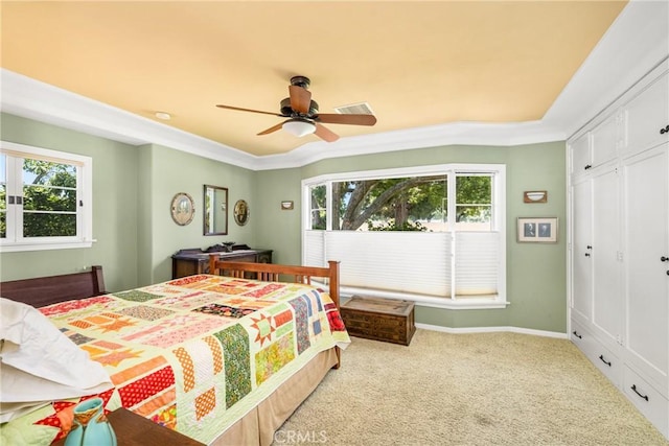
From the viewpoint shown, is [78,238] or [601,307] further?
[78,238]

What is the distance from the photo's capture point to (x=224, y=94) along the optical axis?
9.03 feet

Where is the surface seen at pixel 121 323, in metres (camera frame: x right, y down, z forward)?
(-1.29, 0.61, 1.75)

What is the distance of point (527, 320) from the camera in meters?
3.66

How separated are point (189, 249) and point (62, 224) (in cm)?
138

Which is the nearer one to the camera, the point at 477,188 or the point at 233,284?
the point at 233,284

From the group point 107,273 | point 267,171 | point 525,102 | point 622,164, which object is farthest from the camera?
point 267,171

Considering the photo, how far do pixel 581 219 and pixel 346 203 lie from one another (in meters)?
2.86

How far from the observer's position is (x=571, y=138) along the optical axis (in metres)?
3.37

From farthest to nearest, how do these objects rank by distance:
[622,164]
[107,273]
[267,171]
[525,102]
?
[267,171] → [107,273] → [525,102] → [622,164]

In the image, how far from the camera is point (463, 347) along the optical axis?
10.7 feet

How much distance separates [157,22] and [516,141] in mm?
3939

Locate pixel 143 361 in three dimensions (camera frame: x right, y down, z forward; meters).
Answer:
(-0.84, 0.61, 1.27)

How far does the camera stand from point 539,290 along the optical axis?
362 cm

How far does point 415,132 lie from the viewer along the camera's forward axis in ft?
12.3

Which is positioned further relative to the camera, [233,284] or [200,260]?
[200,260]

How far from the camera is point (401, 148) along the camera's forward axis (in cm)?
402

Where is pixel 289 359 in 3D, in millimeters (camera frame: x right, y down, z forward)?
(-323, 973, 2051)

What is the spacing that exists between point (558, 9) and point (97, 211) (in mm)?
4572

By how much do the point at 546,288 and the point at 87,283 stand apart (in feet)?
16.9

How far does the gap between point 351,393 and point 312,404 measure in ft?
1.14

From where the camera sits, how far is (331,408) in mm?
2150

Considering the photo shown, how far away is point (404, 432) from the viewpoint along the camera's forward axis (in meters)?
1.91
